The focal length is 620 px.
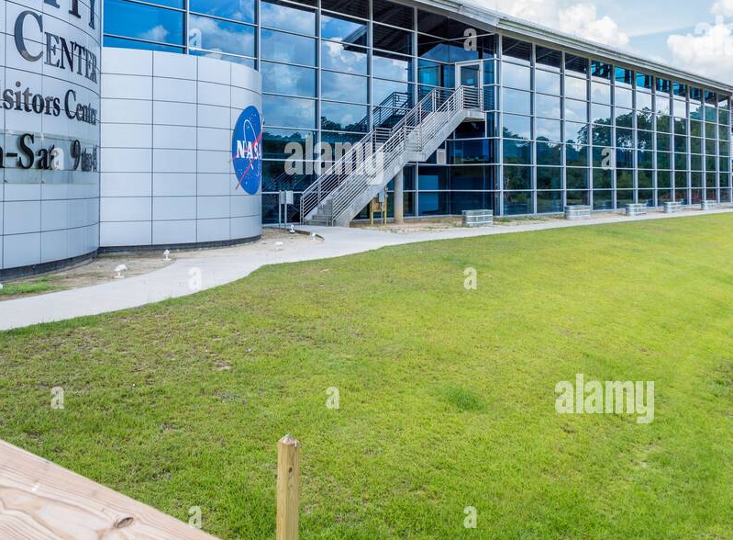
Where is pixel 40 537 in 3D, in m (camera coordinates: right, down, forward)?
(-0.80, 0.65, 1.55)

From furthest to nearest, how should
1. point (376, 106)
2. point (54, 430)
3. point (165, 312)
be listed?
point (376, 106) → point (165, 312) → point (54, 430)

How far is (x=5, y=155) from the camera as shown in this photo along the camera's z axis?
1327 cm

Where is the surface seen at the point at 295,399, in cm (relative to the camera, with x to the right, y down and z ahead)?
(-80, 143, 705)

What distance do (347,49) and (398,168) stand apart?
6.68 metres

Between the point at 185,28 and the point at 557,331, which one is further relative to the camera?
the point at 185,28

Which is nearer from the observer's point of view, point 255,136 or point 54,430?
point 54,430

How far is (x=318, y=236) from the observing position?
23.1m

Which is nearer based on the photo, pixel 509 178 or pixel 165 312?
pixel 165 312

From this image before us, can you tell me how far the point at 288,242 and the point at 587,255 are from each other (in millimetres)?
9721

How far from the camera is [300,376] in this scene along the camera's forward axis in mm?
7778

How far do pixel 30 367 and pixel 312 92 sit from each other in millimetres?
22283

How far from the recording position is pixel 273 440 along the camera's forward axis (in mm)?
6009

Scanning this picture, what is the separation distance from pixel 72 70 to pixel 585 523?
1525 cm

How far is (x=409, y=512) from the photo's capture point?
519cm

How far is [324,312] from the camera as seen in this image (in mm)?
10658

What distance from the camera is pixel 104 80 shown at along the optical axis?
1716cm

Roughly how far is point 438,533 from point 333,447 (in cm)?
142

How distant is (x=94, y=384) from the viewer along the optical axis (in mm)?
6976

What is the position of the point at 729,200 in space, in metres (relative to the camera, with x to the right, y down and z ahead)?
(35.03, -6.92, 61.15)

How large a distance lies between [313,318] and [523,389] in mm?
3619

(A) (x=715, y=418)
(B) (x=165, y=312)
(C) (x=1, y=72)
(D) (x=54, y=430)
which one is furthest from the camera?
(C) (x=1, y=72)

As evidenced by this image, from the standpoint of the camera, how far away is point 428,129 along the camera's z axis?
3046cm
